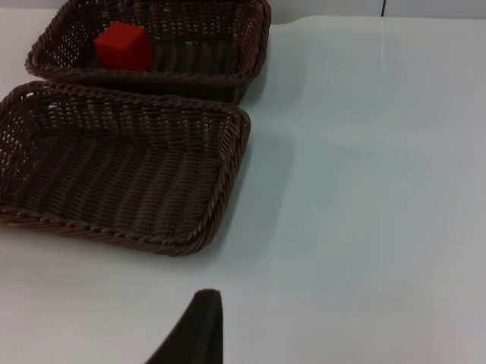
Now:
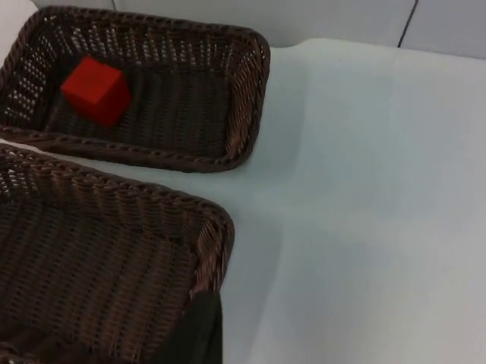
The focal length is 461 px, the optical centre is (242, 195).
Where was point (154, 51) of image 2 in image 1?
[171, 24]
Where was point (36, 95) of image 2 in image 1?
[71, 61]
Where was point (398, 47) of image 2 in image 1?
[381, 16]
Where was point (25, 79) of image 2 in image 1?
[62, 46]
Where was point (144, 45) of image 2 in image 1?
[163, 20]
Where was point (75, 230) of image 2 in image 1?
[107, 152]
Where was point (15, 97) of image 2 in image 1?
[54, 57]
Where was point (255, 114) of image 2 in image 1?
[261, 45]
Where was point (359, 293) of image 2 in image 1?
[371, 180]
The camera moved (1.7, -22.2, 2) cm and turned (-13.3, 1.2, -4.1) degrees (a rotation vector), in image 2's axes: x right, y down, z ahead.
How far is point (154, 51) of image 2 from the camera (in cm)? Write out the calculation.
In image 1: (171, 24)
Lens distortion: small
With the camera's turn undone = (171, 24) rotated by (13.3, -1.2, 4.1) degrees = (170, -119)
Parallax in y = -119 - 51 = -170 px
Pixels from centre = -119 - 195 = -314 px
Depth = (focal length * move down - pixels from centre * move ahead) / parallax = (461 * (-22.2) - (-314) * 2) / (-170) = (-10234.2 - (-628)) / (-170) = -9606.2 / (-170) = 56.5 cm
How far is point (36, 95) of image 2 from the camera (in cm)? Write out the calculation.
In image 1: (71, 61)
Lens distortion: small
With the camera's turn undone = (71, 61) rotated by (13.3, -1.2, 4.1) degrees = (56, -82)
Parallax in y = -82 - 95 = -177 px
Pixels from centre = -82 - 195 = -277 px
Depth = (focal length * move down - pixels from centre * move ahead) / parallax = (461 * (-22.2) - (-277) * 2) / (-177) = (-10234.2 - (-554)) / (-177) = -9680.2 / (-177) = 54.7 cm
